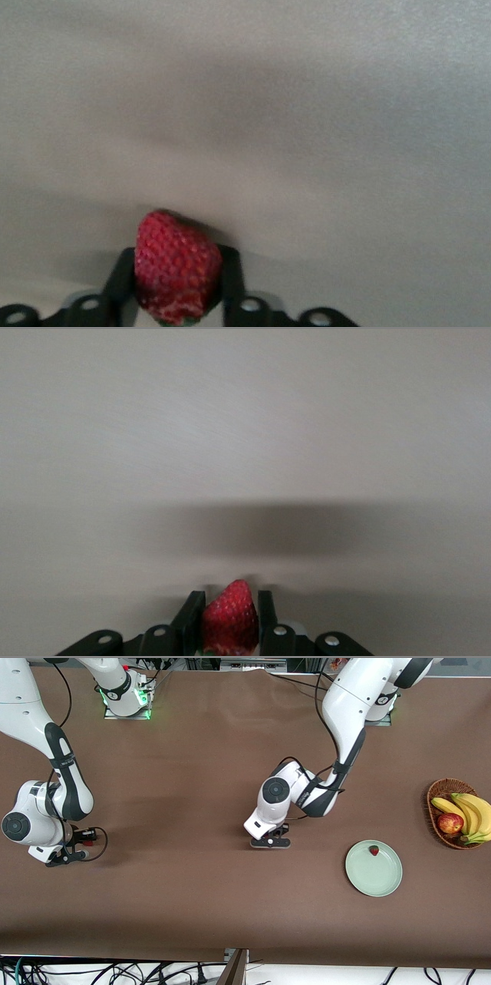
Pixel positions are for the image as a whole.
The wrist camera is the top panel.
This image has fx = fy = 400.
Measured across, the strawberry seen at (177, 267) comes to 2.9 centimetres.
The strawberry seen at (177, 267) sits 13.0 centimetres from the camera.
